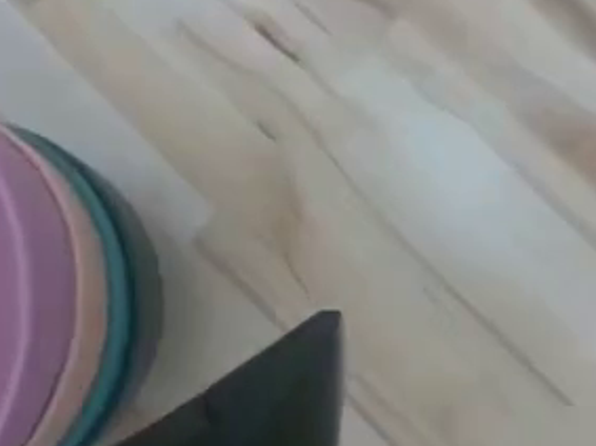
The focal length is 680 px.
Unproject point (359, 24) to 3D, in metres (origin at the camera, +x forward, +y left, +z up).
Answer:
(0.334, -0.031, 0.098)

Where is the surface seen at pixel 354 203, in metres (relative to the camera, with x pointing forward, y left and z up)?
(0.329, -0.028, 0.010)

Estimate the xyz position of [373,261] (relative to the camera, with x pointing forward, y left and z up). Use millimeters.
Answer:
(325, -37, -19)

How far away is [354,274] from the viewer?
1.074 feet

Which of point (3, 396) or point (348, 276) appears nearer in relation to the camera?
point (3, 396)

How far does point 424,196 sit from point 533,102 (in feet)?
0.23

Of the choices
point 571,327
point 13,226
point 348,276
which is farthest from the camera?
point 348,276

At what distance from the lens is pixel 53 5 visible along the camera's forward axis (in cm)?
37.7

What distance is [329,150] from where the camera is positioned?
334 millimetres

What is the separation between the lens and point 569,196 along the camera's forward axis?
11.93 inches

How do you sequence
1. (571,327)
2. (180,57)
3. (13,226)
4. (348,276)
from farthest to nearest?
1. (180,57)
2. (348,276)
3. (571,327)
4. (13,226)

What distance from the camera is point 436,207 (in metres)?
0.32

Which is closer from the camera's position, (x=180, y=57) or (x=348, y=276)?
(x=348, y=276)

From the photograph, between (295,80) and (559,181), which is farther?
(295,80)

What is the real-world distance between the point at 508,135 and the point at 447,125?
30mm

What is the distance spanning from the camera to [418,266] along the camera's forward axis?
0.32 meters

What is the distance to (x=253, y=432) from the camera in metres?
0.07

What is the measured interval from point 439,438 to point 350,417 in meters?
0.04

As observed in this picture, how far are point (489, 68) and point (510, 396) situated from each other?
0.15 metres

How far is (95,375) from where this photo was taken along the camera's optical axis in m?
0.25

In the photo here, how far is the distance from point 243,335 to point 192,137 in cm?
10.1

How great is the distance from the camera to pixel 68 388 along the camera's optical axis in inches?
9.38

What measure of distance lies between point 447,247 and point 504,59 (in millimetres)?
94
